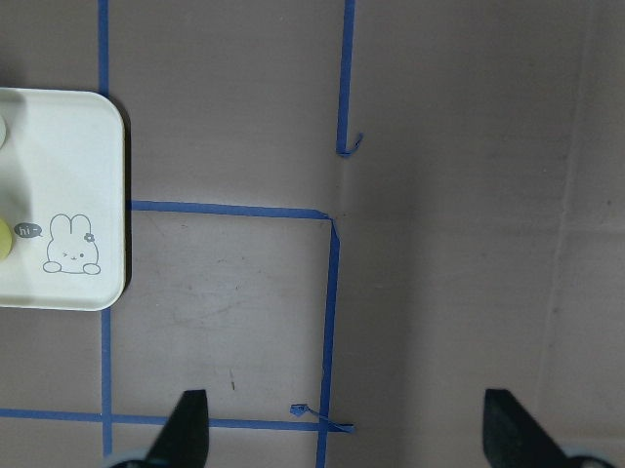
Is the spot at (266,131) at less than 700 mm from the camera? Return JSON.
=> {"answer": true}
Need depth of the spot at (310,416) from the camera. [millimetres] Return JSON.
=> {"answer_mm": 506}
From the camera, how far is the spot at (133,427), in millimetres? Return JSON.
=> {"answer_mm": 505}
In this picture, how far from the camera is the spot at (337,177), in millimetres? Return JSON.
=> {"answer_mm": 468}
